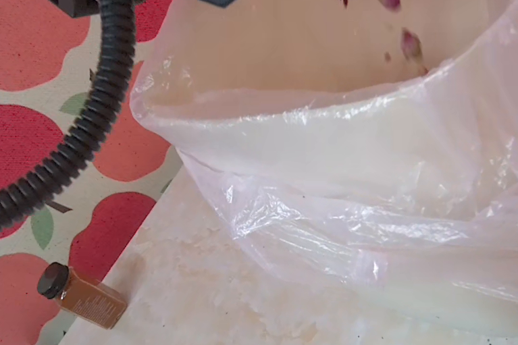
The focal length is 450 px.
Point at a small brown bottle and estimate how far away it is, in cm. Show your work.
Position in the image: (81, 305)
Endpoints: (41, 275), (121, 316)
Span in pixels = √((121 - 41)² + (316 - 275)²) = 90 px
Real span ≈ 11.2 cm
Depth = focal length × real span / span in pixels = 450 × 11.2 / 90 = 56.0 cm
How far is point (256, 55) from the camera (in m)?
0.29
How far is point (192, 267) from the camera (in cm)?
58.9
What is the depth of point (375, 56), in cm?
34.2
